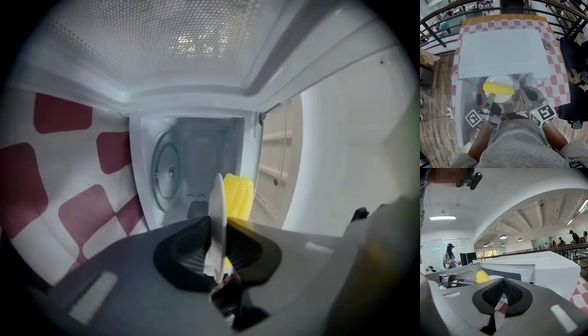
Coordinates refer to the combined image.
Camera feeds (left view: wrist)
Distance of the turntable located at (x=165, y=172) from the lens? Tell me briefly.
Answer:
0.253 meters or so.
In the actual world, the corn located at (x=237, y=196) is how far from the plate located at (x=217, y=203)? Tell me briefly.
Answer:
About 0.031 meters.
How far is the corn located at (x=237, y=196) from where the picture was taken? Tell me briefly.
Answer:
Its depth is about 0.117 meters.
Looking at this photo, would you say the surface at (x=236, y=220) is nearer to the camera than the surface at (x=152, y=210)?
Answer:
yes
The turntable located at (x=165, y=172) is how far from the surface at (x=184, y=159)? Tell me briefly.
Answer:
0.167 meters
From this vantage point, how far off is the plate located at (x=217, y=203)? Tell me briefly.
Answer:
The camera is 0.100 meters from the plate located at (x=217, y=203).
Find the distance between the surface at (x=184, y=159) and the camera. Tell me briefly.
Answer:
Looks like 0.414 meters.
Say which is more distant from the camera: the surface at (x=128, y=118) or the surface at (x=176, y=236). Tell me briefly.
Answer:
The surface at (x=128, y=118) is further away.
